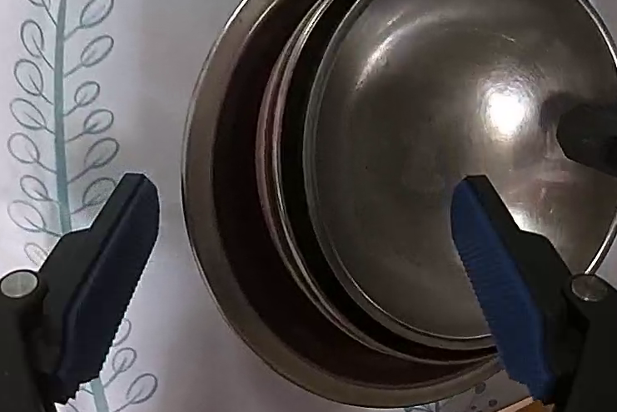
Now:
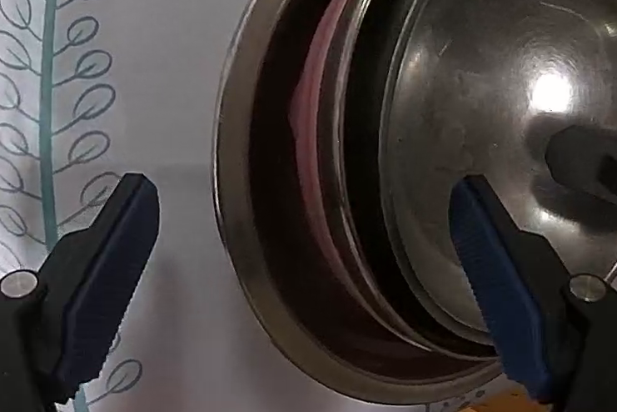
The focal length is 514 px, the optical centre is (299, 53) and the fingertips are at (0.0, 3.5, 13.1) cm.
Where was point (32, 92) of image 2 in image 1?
[48, 148]
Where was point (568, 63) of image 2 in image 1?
[519, 86]
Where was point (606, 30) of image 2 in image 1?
[554, 51]
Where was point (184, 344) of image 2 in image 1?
[195, 358]
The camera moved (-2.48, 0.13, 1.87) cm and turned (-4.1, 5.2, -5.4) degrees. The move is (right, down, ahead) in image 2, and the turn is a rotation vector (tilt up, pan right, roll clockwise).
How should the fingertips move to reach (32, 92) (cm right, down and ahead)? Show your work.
In image 1: (48, 148)
Lens distortion: too large to triangulate
Estimated depth ≈ 13.1 cm
Right of the camera ≈ -7.5 cm
Down from the camera ≈ 1.1 cm
From the fingertips = (right, down, depth) − fingertips = (-7.5, 1.1, 13.1) − (0.0, 3.5, 13.1) = (-7.5, -2.4, 0.0) cm
Would the fingertips close on that exact spot? no
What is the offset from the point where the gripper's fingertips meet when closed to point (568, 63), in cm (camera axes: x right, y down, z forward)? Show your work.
In image 1: (519, 86)
Lens distortion: too large to triangulate
Estimated depth ≈ 14.6 cm
Right of the camera ≈ 8.5 cm
Down from the camera ≈ 0.3 cm
From the fingertips = (right, down, depth) − fingertips = (8.5, 0.3, 14.6) − (0.0, 3.5, 13.1) = (8.5, -3.2, 1.5) cm
Would the fingertips close on that exact spot? no
